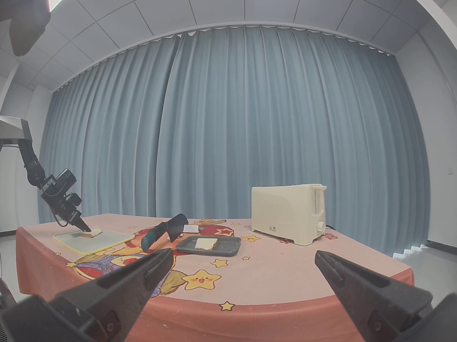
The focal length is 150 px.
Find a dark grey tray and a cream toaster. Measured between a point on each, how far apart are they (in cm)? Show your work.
Dark grey tray: pixel (226, 247), depth ≈ 36.7 cm
Cream toaster: pixel (291, 213), depth ≈ 39.5 cm
Difference across the image ≈ 18.8 cm
Depth difference = 39.5 - 36.7 = 2.8 cm
Straight-line distance = sqrt(difference across the image^2 + depth difference^2) = sqrt(18.8^2 + 2.8^2) = 19.0 cm
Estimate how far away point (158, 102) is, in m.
1.29
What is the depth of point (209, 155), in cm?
127.6
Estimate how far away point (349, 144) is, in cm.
126.2
